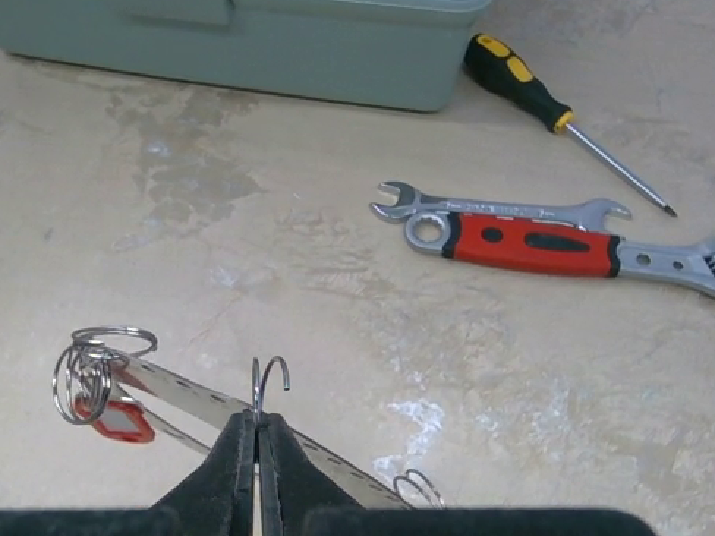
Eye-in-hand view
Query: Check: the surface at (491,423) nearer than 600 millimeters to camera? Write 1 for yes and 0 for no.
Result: 1
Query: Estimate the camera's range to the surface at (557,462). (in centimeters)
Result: Approx. 37.6 centimeters.
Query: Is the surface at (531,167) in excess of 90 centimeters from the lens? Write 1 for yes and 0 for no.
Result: 0
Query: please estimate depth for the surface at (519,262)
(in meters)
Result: Approx. 0.431 meters.
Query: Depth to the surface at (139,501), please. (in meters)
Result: Approx. 0.351 meters.
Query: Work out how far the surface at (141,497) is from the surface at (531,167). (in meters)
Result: Approx. 0.351 meters.
